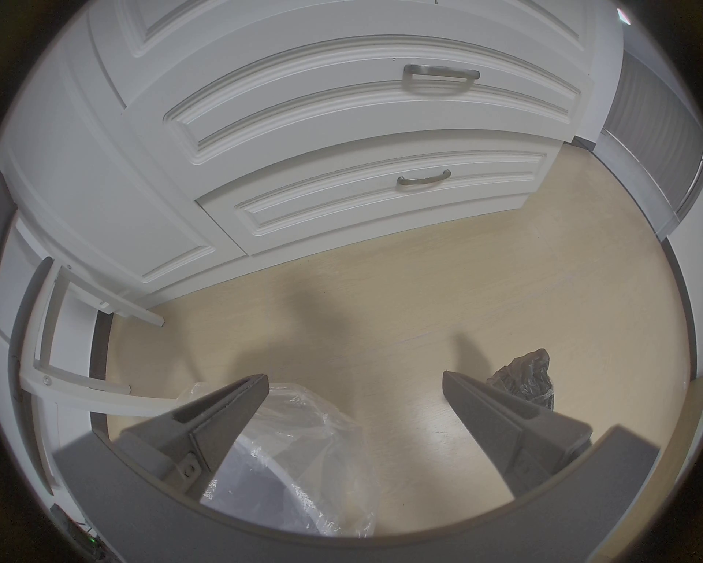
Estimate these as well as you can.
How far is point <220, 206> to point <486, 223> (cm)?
62.9 cm
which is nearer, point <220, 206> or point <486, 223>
point <220, 206>
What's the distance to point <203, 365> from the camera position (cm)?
38.6 cm
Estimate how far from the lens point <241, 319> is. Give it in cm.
42.9 cm
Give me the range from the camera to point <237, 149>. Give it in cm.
19.6 cm
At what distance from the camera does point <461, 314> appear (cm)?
36.2 cm
